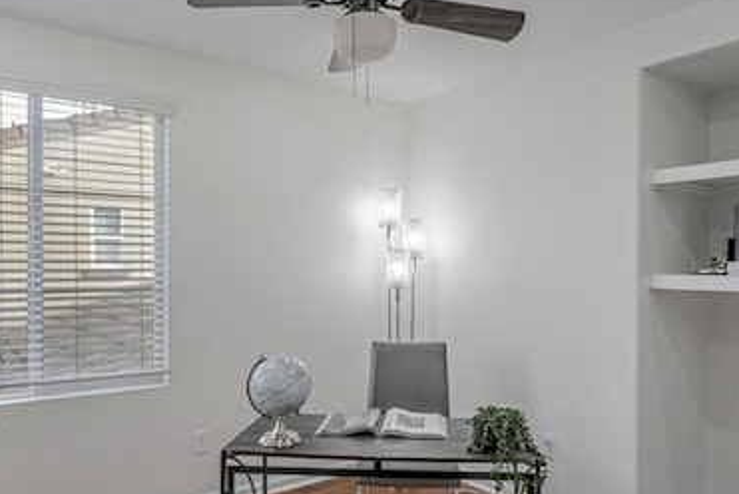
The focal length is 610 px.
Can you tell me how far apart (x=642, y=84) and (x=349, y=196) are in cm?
194

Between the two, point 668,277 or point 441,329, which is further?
point 441,329

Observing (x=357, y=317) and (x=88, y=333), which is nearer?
(x=88, y=333)

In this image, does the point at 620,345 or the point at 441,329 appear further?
the point at 441,329

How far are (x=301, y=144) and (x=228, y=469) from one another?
7.77 feet

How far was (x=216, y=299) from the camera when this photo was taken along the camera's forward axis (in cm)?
360

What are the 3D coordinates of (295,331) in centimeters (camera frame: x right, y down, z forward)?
(-47, 55, 390)

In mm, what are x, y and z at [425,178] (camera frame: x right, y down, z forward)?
(403, -484, 4315)

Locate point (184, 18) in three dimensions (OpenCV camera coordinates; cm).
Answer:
(-88, -109, 300)

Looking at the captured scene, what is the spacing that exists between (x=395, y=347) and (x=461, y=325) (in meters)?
0.89

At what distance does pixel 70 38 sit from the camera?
3.18 meters

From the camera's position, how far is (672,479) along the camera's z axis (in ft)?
10.2

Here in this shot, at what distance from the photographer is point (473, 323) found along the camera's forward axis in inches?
153

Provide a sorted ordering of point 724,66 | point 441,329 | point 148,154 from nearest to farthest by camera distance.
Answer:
point 724,66, point 148,154, point 441,329

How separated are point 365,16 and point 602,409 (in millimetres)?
2300

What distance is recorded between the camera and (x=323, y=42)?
3.28 metres

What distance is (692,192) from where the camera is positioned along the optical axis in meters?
3.21

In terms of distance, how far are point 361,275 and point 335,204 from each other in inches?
20.6

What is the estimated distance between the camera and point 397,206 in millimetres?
4164

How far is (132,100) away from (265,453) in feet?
7.12

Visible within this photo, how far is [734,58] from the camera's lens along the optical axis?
9.23ft

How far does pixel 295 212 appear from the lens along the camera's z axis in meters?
3.92

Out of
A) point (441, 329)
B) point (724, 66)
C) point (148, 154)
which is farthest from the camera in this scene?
point (441, 329)
